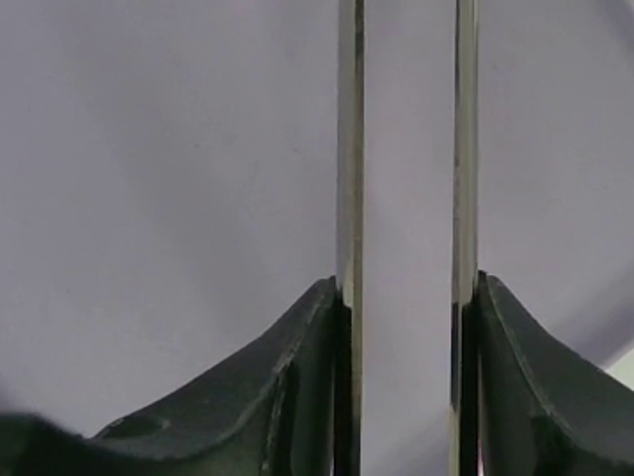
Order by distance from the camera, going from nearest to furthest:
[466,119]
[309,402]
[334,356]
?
[309,402] < [334,356] < [466,119]

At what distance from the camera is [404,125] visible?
206 mm

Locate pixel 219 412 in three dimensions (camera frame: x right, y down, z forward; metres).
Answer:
(-0.011, 0.020, 0.083)

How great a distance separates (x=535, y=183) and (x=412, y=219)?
0.040 metres

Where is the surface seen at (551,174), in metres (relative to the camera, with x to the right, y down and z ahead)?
(0.072, -0.019, 0.207)

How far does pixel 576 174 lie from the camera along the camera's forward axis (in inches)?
8.15

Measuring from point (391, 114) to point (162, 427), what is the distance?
14.5 centimetres

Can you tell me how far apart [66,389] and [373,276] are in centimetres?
9.5

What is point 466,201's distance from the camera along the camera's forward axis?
0.206m

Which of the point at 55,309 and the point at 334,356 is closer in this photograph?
the point at 334,356

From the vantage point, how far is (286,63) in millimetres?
204

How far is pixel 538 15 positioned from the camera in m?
0.202

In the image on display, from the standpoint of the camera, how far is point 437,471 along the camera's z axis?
8.56 inches

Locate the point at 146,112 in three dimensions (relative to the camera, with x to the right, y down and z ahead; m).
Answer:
(-0.048, -0.036, 0.206)

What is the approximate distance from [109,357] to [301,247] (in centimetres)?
6.4

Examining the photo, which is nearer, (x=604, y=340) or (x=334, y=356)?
(x=334, y=356)

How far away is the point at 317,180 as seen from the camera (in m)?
0.208

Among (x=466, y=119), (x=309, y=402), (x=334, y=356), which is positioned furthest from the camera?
(x=466, y=119)

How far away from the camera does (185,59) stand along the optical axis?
204mm

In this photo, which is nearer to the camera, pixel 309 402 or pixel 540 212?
pixel 309 402

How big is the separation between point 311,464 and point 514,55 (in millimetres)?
148

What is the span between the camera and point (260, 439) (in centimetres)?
7.4

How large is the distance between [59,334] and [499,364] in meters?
0.149
